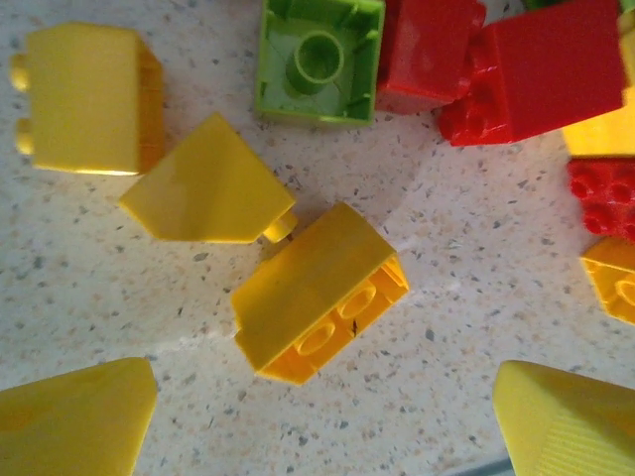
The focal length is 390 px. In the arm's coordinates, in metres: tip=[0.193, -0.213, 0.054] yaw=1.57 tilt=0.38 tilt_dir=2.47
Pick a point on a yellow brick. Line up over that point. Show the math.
Yellow brick: at (317, 293)
Going straight down, the gripper lands at: (307, 346)
Offset right in the picture ≈ 0.001 m
Offset up in the picture ≈ 0.018 m
Picture right, in the arm's axes = (cos(yaw), sin(yaw)) = (cos(1.57), sin(1.57)) = (0.001, 1.000)
Picture up, in the arm's axes = (-sin(yaw), cos(yaw)) = (-1.000, 0.001)
Move = offset right · picture right + offset up · picture up = 0.001 · (0.001, 1.000) + 0.018 · (-1.000, 0.001) = (-0.018, 0.001) m
New position = tip + move = (0.193, -0.213) + (-0.018, 0.001) = (0.175, -0.212) m
Length of the move = √((-0.018)² + 0.001²) = 0.018 m
Lined up before moving (within 0.02 m)? 0.018 < 0.02, so yes
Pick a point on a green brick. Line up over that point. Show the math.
Green brick: at (317, 59)
Going straight down, the gripper lands at: (307, 346)
Offset right in the picture ≈ 0.005 m
Offset up in the picture ≈ 0.080 m
Picture right, in the arm's axes = (cos(yaw), sin(yaw)) = (cos(1.57), sin(1.57)) = (0.001, 1.000)
Picture up, in the arm's axes = (-sin(yaw), cos(yaw)) = (-1.000, 0.001)
Move = offset right · picture right + offset up · picture up = 0.005 · (0.001, 1.000) + 0.080 · (-1.000, 0.001) = (-0.080, 0.005) m
New position = tip + move = (0.193, -0.213) + (-0.080, 0.005) = (0.113, -0.208) m
Length of the move = √((-0.080)² + 0.005²) = 0.080 m
Lined up before moving (within 0.02 m)? 0.080 ≥ 0.02, so no
